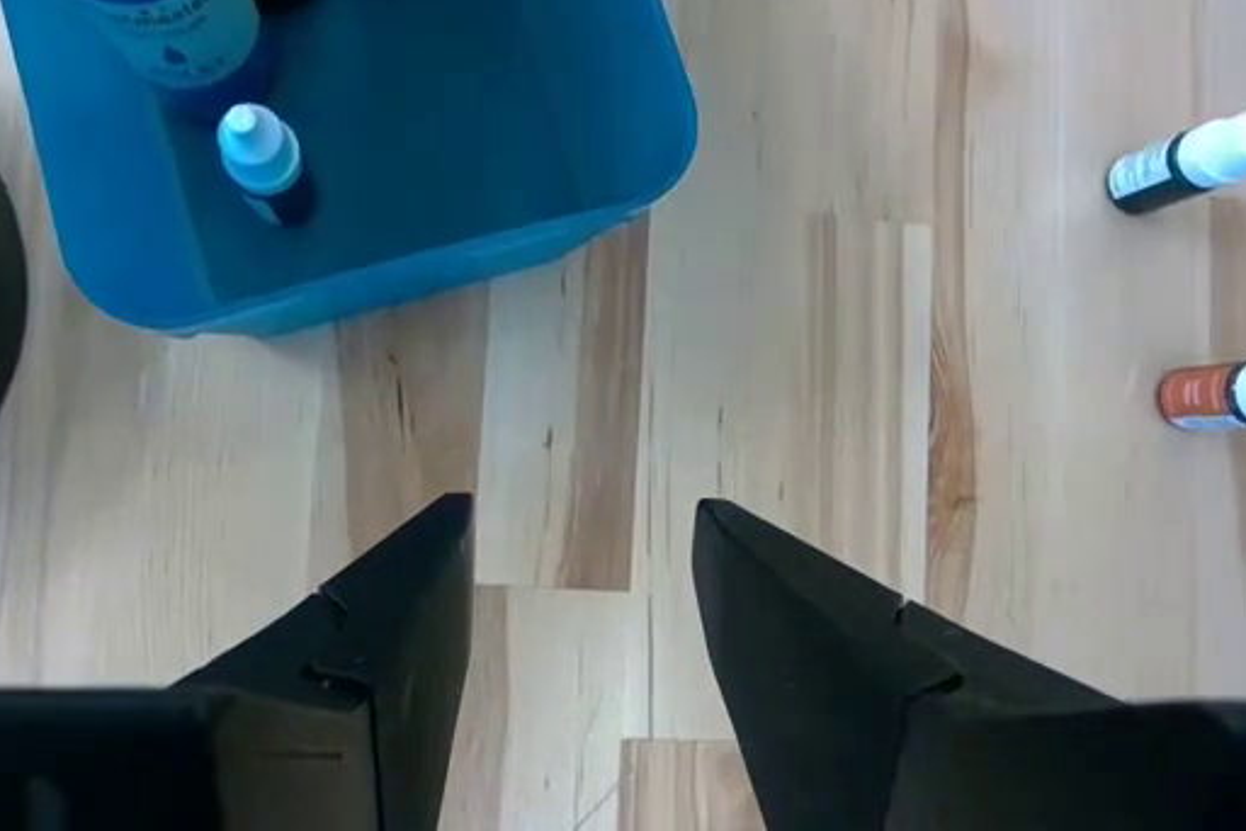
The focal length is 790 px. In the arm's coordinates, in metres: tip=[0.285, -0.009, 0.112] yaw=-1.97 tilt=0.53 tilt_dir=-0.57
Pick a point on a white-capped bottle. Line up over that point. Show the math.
White-capped bottle: at (1220, 151)
Where the gripper would land: (527, 541)
Offset right in the picture ≈ 0.186 m
Offset up in the picture ≈ 0.104 m
Picture right, in the arm's axes = (cos(yaw), sin(yaw)) = (cos(-1.97), sin(-1.97)) = (-0.389, -0.921)
Picture up, in the arm's axes = (-sin(yaw), cos(yaw)) = (0.921, -0.389)
Move = offset right · picture right + offset up · picture up = 0.186 · (-0.389, -0.921) + 0.104 · (0.921, -0.389) = (0.023, -0.212) m
Target = tip + move = (0.285, -0.009) + (0.023, -0.212) = (0.308, -0.221) m
Length of the move = √(0.023² + (-0.212)²) = 0.213 m
Lined up to begin with (within 0.02 m)? 0.213 ≥ 0.02, so no
